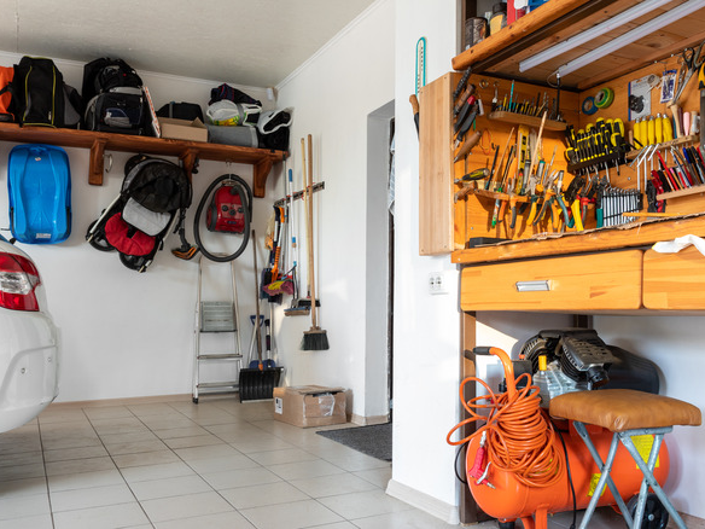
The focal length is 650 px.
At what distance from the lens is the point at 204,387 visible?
17.5 feet

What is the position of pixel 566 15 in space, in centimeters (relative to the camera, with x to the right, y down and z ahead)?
(65, -76, 199)

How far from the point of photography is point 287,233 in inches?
217

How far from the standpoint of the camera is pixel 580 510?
2.34 m

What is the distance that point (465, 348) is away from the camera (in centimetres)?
231

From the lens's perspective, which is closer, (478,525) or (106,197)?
(478,525)

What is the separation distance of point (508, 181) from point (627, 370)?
2.67 feet

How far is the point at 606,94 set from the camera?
8.40ft

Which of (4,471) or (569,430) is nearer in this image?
(569,430)

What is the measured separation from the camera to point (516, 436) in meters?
1.88

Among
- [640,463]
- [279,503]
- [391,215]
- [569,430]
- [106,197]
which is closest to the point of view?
[640,463]

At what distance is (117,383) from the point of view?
5.23 meters

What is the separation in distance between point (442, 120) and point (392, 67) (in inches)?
72.0

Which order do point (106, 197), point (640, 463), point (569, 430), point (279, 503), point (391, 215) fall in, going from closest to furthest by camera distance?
point (640, 463) < point (569, 430) < point (279, 503) < point (391, 215) < point (106, 197)

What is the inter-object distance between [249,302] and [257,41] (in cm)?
222

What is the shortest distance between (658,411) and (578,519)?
2.79ft

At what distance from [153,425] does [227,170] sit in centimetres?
243

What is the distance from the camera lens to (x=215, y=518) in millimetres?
2336

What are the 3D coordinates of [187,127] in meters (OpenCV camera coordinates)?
(-1.31, -1.09, 5.11)

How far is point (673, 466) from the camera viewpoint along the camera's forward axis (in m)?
2.34

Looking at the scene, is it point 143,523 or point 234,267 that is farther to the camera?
point 234,267

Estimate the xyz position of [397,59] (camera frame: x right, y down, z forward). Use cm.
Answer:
(19, -88, 280)

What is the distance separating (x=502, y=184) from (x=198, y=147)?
3.28 m
